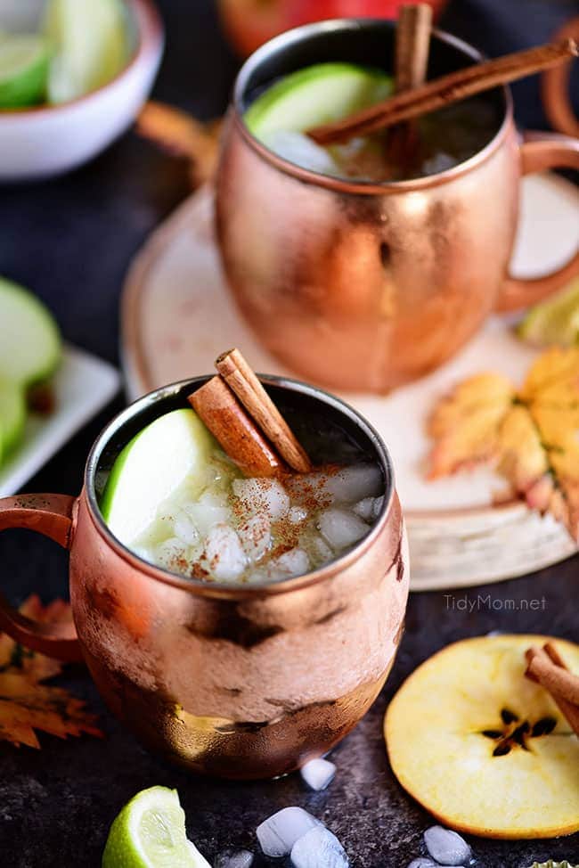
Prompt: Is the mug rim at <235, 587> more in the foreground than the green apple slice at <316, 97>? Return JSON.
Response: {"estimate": true}

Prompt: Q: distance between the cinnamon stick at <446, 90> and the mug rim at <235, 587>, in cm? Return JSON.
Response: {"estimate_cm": 19.3}

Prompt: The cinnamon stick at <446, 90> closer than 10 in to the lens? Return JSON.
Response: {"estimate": false}

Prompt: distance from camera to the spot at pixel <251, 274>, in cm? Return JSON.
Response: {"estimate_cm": 54.2}

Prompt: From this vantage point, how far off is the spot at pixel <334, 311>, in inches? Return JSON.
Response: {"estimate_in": 21.0}

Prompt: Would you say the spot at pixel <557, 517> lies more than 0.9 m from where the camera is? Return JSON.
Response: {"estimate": false}

